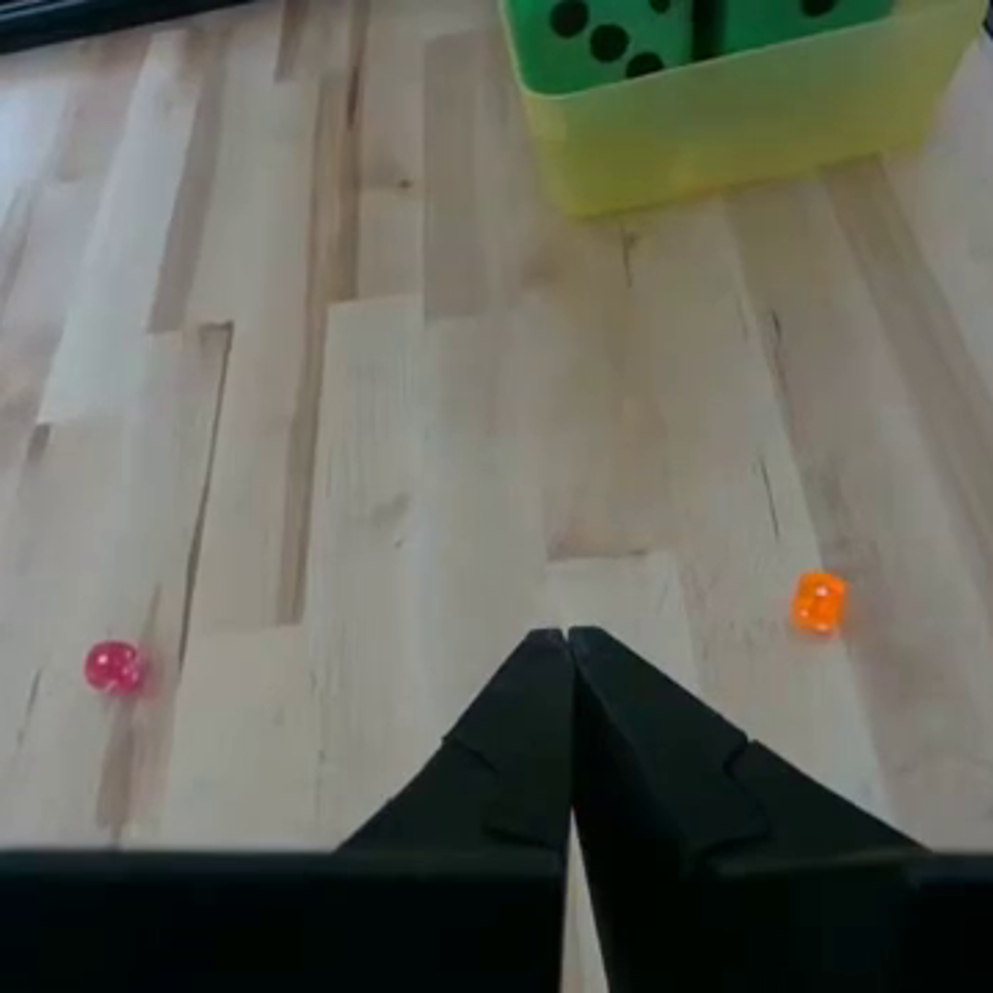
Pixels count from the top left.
Along the image's horizontal axis, which side of the jaws does the green die at (x=594, y=42) fall on?
Right
Lateral alignment with the container at (x=770, y=111): which direction should the gripper move?
Right
Compared to the green die at (x=594, y=42), is the orange small die at (x=820, y=597) more to the left or to the right in this photo?
Right
With respect to the image's vertical axis, is the container at (x=770, y=111) displaced down or up from the orange small die at (x=820, y=597)?
Up
Which way in the image should the gripper move, vertically, to back off from the green die at (x=594, y=42)? Reply with up or down.
Down
